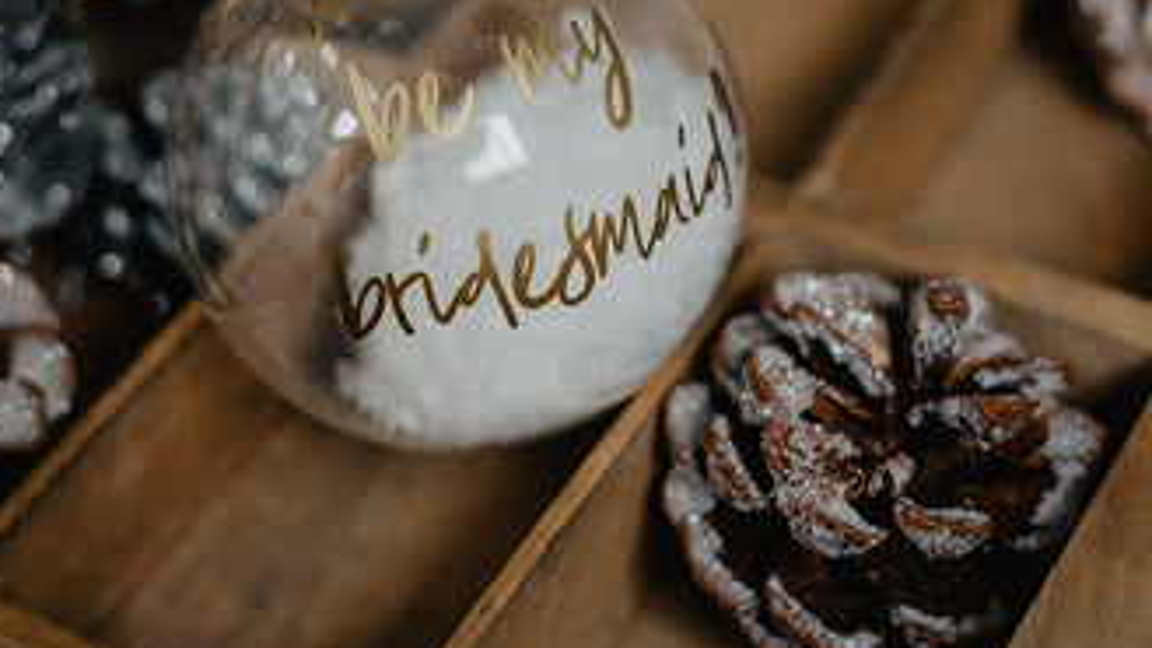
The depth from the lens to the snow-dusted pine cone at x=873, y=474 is 42.4 cm.
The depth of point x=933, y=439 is 43.2 cm.
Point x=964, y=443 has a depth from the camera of 42.9 cm.
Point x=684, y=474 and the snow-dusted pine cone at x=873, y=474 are 2.7 cm apart.
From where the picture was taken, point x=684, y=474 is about 43.6 cm away.
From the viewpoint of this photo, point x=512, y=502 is 45.4 cm away.
